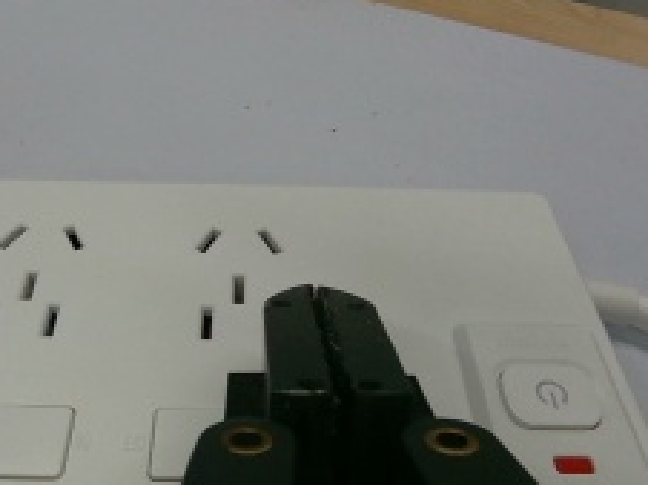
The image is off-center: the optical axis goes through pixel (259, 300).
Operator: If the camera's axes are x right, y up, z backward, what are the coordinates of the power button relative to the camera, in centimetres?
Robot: (5.3, -1.7, -11.4)
